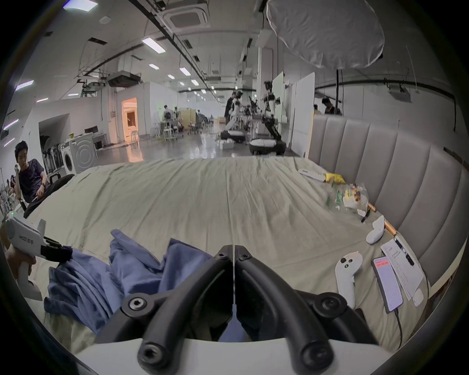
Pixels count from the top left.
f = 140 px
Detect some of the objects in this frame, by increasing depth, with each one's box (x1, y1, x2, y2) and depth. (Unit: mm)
clear plastic snack bag: [326, 180, 346, 211], 438 mm
yellow packet: [325, 173, 345, 184], 564 mm
white stool: [163, 127, 176, 142], 4543 mm
white stool: [131, 130, 139, 142], 5109 mm

